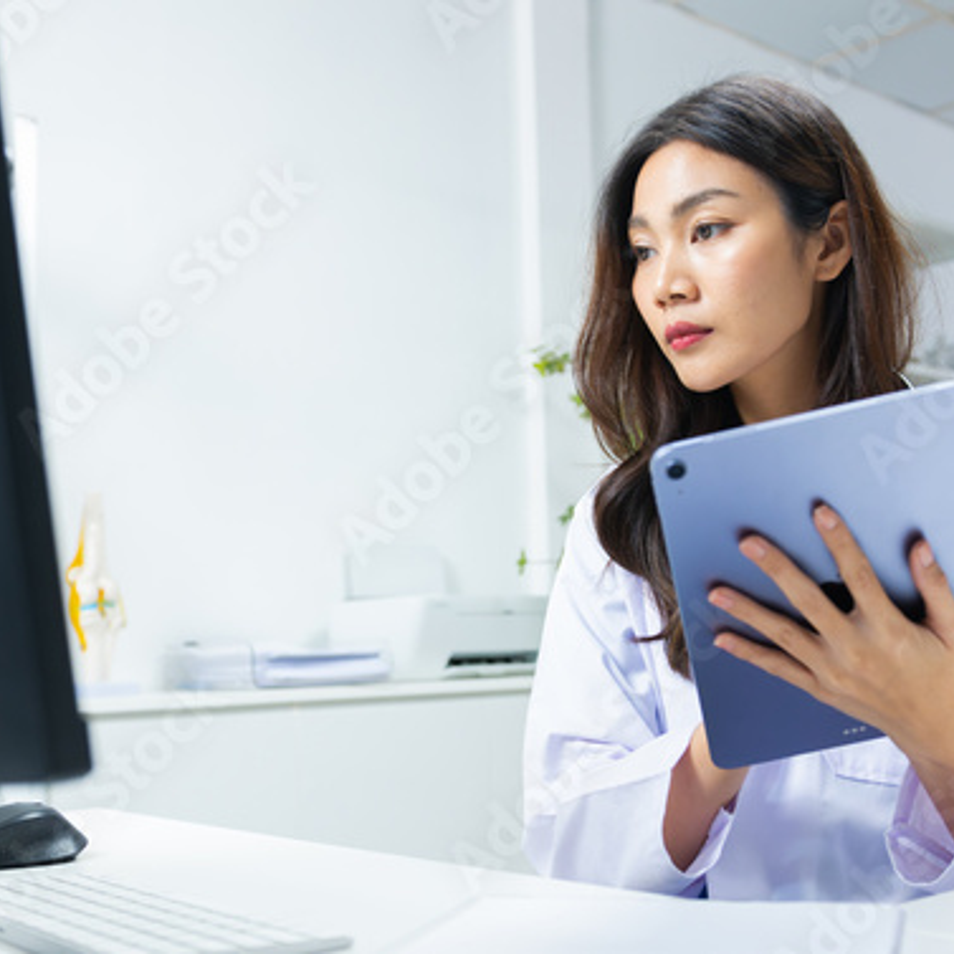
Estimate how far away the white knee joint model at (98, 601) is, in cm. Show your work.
Edges: (96, 494), (87, 685)
Actual span ≈ 35.4 cm
Span in the image = √((96 − 87)² + (685 − 494)²) = 191 px
Focal length ≈ 1240 px
Depth = focal length × actual span / span in the image = 1240 × 35.4 / 191 = 229.8 cm
